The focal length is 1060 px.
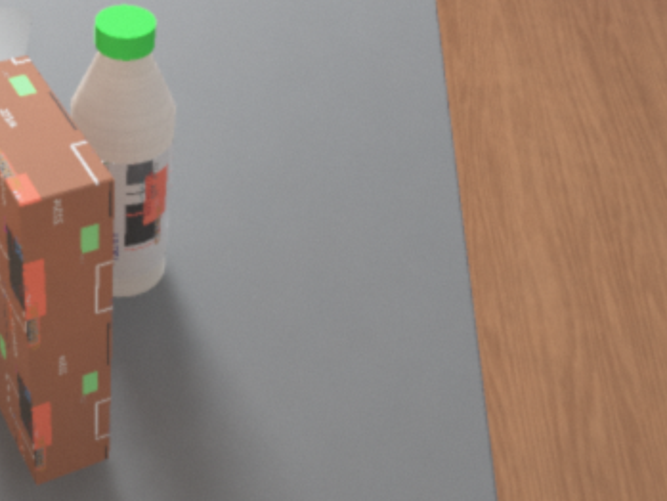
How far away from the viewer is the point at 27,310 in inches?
16.63

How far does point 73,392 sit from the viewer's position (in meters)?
0.47

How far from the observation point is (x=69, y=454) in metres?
0.50

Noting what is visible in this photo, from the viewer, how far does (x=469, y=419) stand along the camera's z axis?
586mm

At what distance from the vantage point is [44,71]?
759mm

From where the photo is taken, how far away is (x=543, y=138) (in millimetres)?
2434
